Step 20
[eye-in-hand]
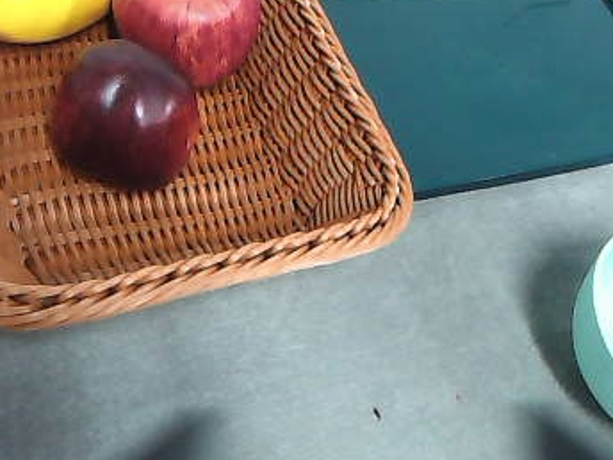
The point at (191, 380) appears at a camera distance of 35.7 centimetres.
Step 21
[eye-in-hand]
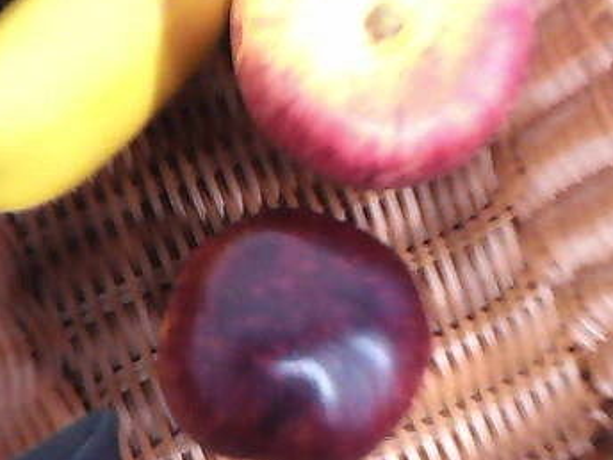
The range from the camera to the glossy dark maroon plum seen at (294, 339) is 16.1 centimetres.
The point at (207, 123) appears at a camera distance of 22.9 centimetres.
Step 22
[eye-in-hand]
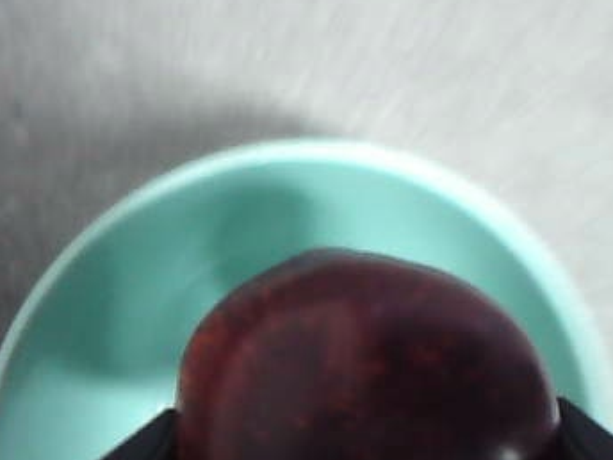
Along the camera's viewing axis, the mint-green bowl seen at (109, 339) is 18.3 centimetres out.
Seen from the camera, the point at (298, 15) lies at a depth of 22.8 centimetres.
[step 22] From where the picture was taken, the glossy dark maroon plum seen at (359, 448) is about 10.2 centimetres away.
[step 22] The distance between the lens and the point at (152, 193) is 16.2 centimetres.
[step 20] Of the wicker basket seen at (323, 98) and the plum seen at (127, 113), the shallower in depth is the plum.
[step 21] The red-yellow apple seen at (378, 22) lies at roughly 17.0 centimetres from the camera.
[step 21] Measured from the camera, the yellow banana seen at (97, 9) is 18.5 centimetres away.
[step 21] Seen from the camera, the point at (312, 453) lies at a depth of 16.2 centimetres.
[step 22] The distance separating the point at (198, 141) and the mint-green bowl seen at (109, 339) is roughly 6.2 centimetres.
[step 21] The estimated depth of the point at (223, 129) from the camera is 22.9 centimetres.
